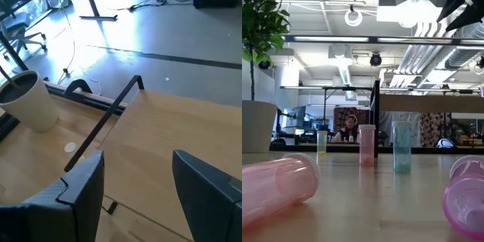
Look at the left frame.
Fingertips to the shelf board at pixel (225, 142), what's the distance?
=> Approx. 22.6 cm.
